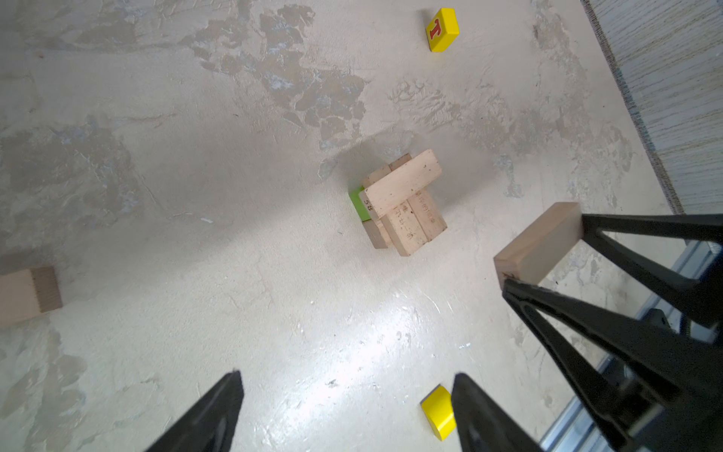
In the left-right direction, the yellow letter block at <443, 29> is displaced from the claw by 11.4 centimetres to the right.
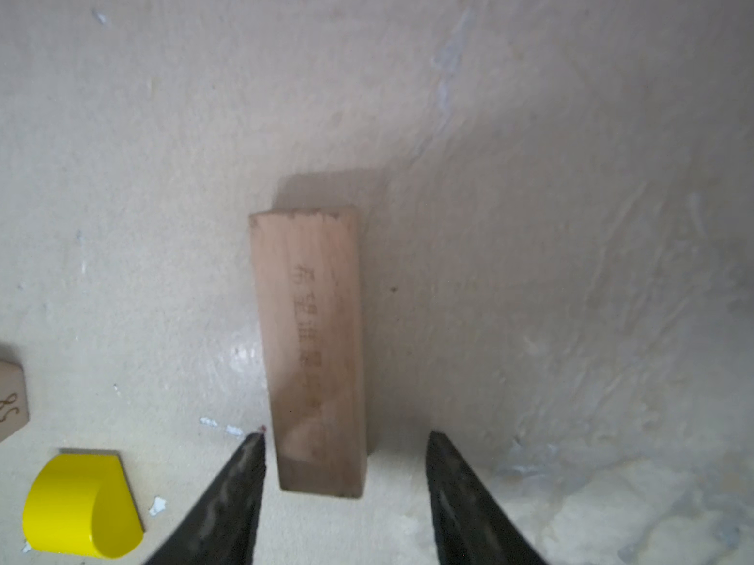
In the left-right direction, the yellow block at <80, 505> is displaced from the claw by 9.1 centimetres to the left.
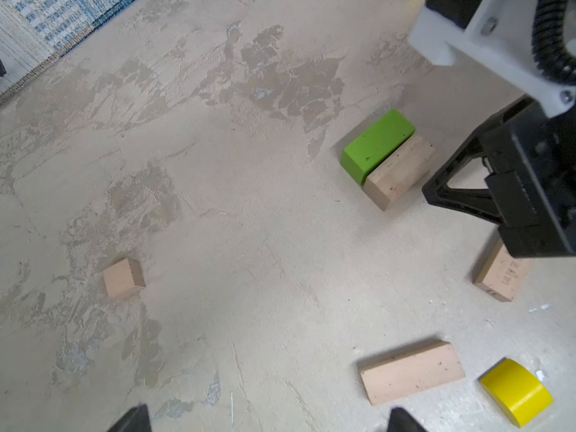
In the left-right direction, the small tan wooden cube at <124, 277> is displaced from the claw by 13.9 centimetres to the left.
